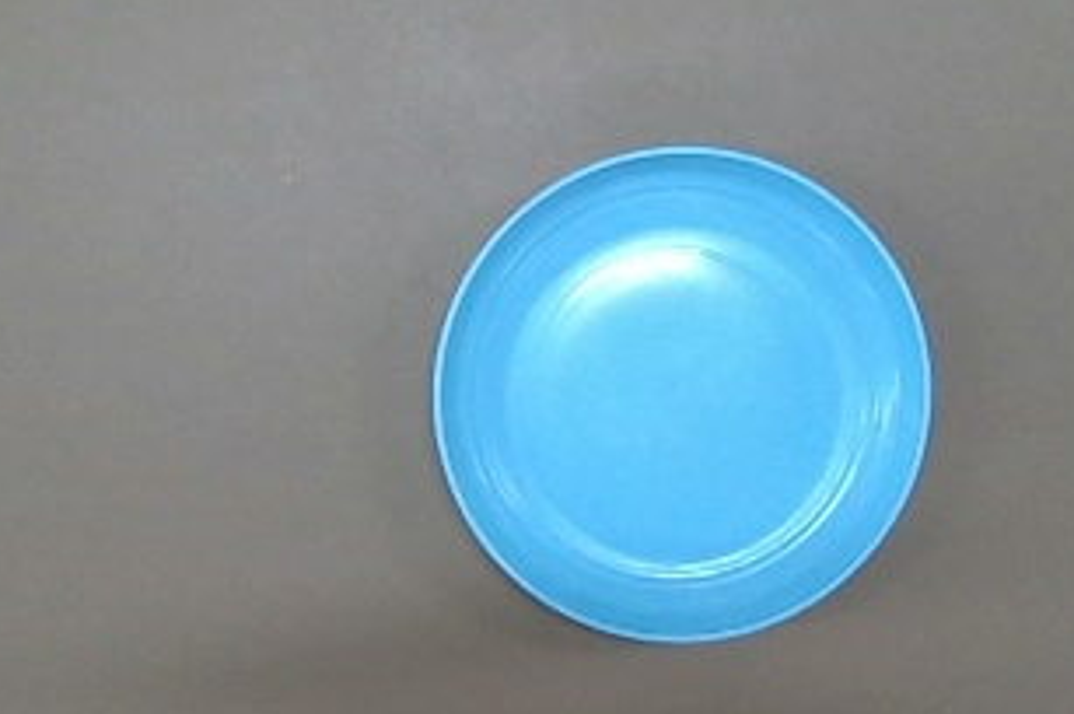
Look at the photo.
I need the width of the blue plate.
Just about 196 millimetres.
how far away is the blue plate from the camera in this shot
It's roughly 554 millimetres from the lens.
